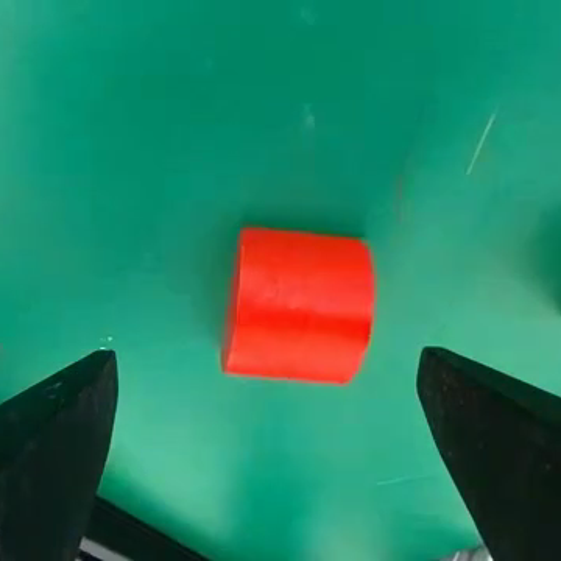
Getting the TCP in line with the red block located at (296, 304) takes 0.6 cm to the right and 1.6 cm up.
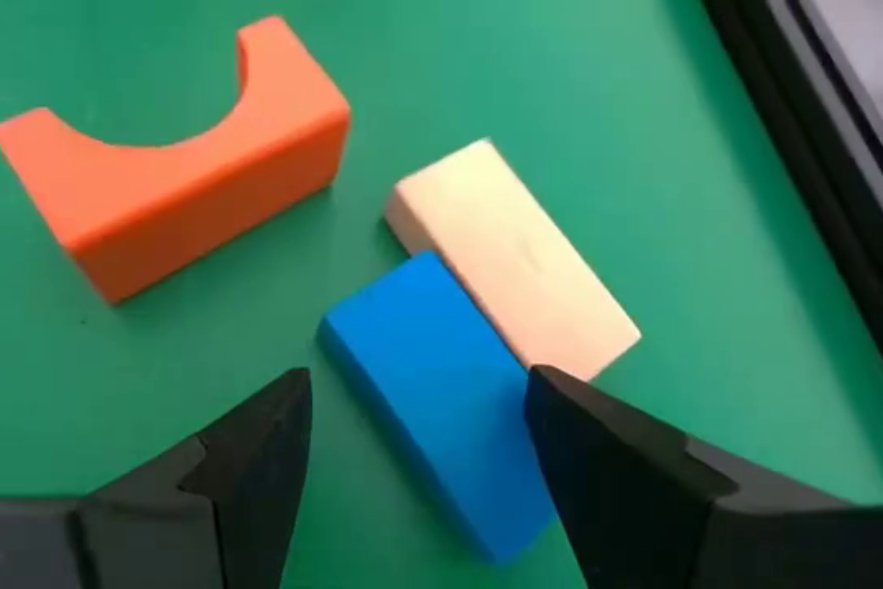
Getting the TCP in line with the blue block located at (439, 401) takes 0.4 cm to the right and 0.1 cm down.
